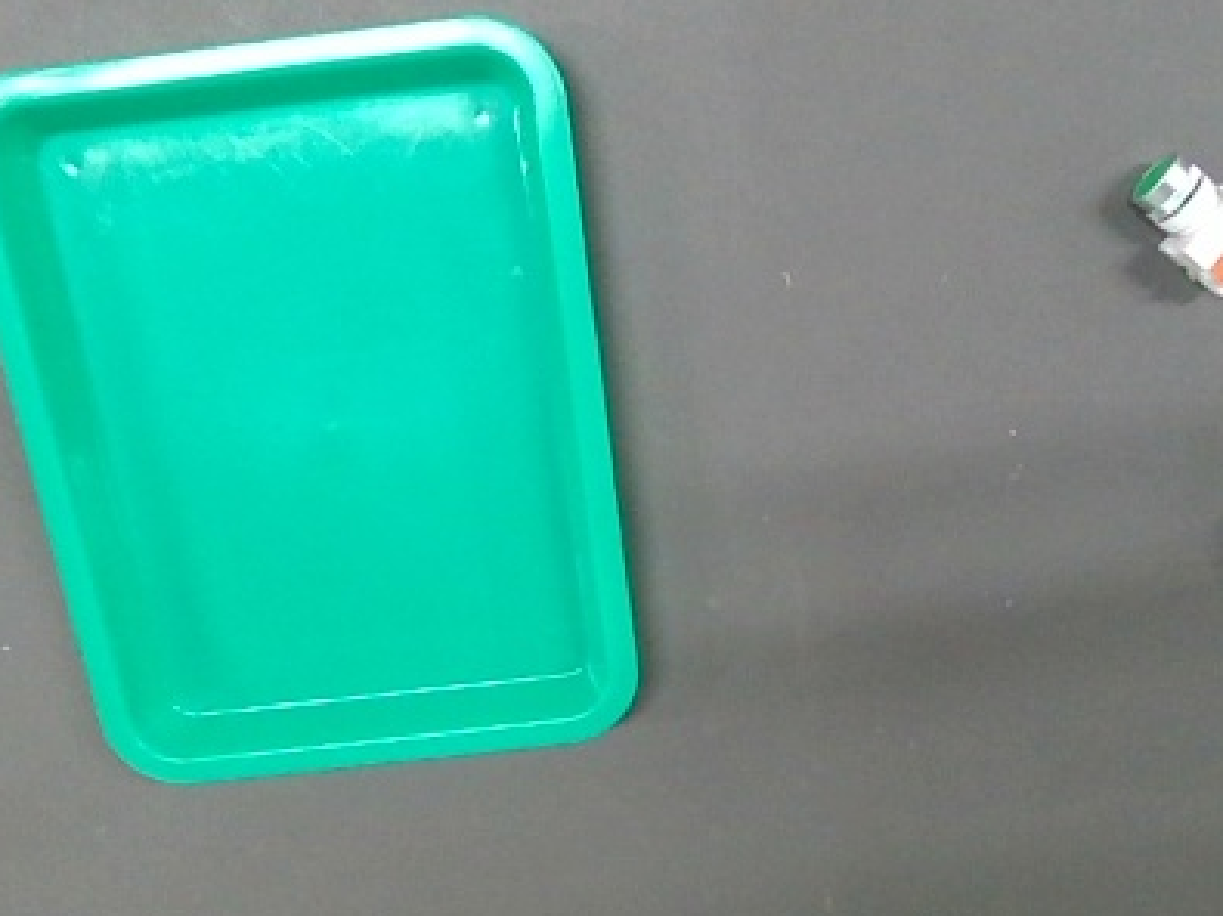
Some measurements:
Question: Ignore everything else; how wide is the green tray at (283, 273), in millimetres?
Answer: 264 millimetres

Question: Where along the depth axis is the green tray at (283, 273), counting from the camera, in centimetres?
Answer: 54.9 centimetres

